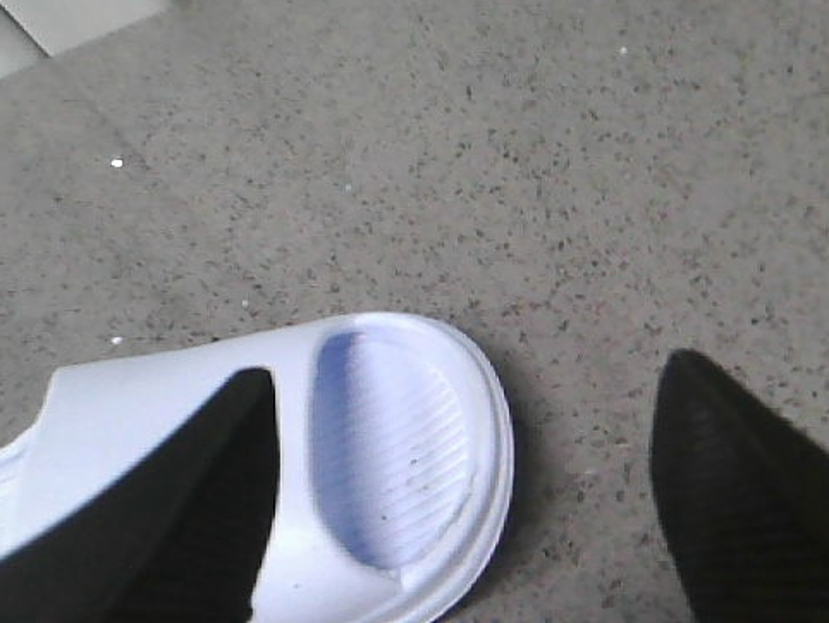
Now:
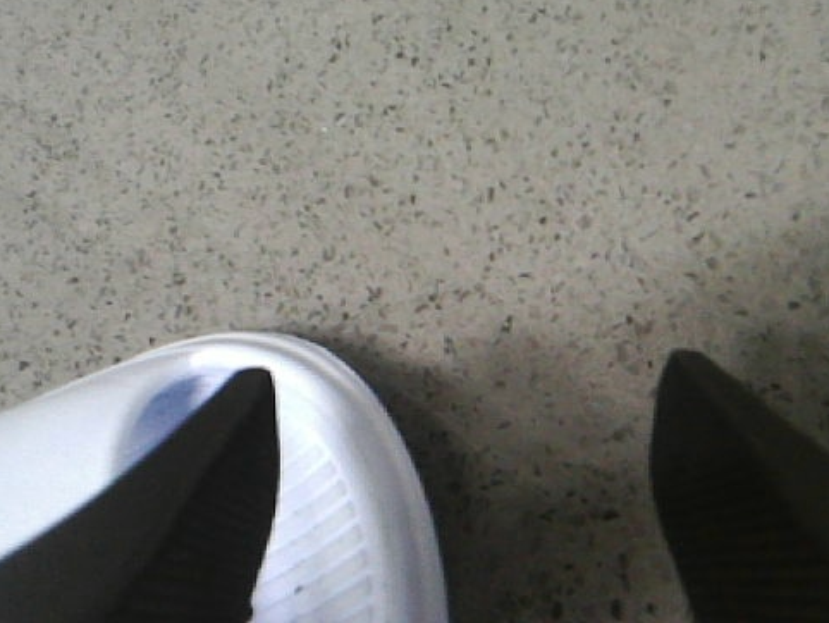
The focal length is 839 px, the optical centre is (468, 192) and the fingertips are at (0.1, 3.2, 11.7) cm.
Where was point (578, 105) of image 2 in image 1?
[626, 194]
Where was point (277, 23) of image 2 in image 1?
[420, 129]
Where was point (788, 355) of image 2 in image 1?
[747, 350]
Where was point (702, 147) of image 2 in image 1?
[706, 224]
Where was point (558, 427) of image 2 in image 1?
[592, 388]
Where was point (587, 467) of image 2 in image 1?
[609, 412]
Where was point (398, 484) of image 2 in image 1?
[495, 412]
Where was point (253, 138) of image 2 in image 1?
[396, 202]
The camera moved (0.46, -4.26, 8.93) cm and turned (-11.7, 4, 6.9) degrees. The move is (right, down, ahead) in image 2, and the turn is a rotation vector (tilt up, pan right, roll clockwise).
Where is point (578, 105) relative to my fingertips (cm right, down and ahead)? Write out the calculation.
Match in image 1: (626, 194)
Lens distortion: small
With the camera's turn undone = (626, 194) rotated by (11.7, -4, -6.9) degrees = (558, 6)
Parallax in y = 6 − 105 = -99 px
Pixels from centre = 6 − 192 = -186 px
Depth = (focal length × move down − pixels from centre × move ahead) ÷ parallax = (839 × (-4.26) − (-186) × 8.93) ÷ (-99) = (-3574.14 − (-1660.98)) ÷ (-99) = -1913.16 ÷ (-99) = 19.3 cm
Right of the camera = (x − centre x) × depth ÷ focal length = (578 − 468) × 19.3 ÷ 839 = 2.5 cm
Down from the camera = (y − centre y) × depth ÷ focal length = (105 − 192) × 19.3 ÷ 839 = -2.0 cm
Offset = (right, down, depth) − fingertips = (2.5, -2.0, 19.3) − (0.1, 3.2, 11.7) = (2.4, -5.2, 7.6) cm
Between the fingers? no
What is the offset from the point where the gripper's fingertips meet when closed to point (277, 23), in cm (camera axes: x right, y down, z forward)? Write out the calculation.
Match in image 1: (420, 129)
Lens distortion: small
With the camera's turn undone = (420, 129) rotated by (11.7, -4, -6.9) degrees = (340, -39)
Parallax in x = 340 − 277 = 63 px
Pixels from centre = 340 − 468 = -128 px
Depth = (focal length × move right − pixels from centre × move ahead) ÷ parallax = (839 × 0.46 − (-128) × 8.93) ÷ 63 = (385.94 − (-1143.04)) ÷ 63 = 1528.98 ÷ 63 = 24.3 cm
Right of the camera = (x − centre x) × depth ÷ focal length = (277 − 468) × 24.3 ÷ 839 = -5.5 cm
Down from the camera = (y − centre y) × depth ÷ focal length = (23 − 192) × 24.3 ÷ 839 = -4.9 cm
Offset = (right, down, depth) − fingertips = (-5.5, -4.9, 24.3) − (0.1, 3.2, 11.7) = (-5.6, -8.1, 12.6) cm
Between the fingers? no
